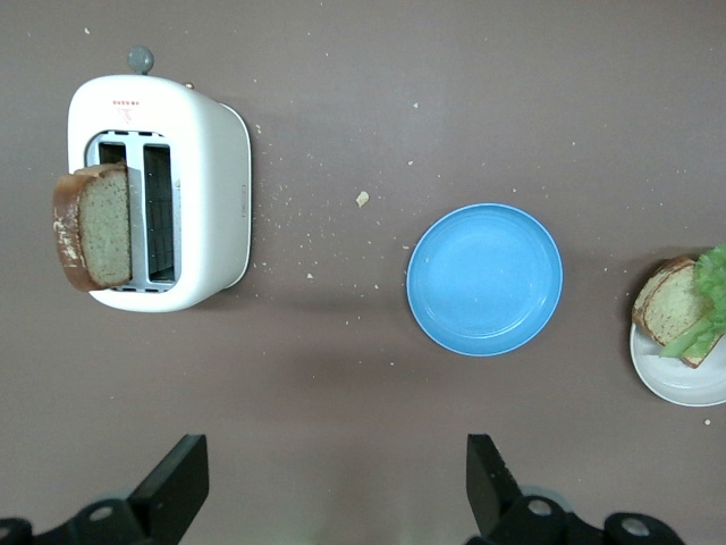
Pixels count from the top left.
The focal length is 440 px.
1. Would packing the toaster away shrink the tally of items left of the gripper in the camera's view?
yes
2. To separate the toaster from the gripper, is it good advice to move the toaster toward the camera image's left?
yes
3. Sliding the camera sideways to centre the blue plate near (484, 267), which way should it move, left or right?
right
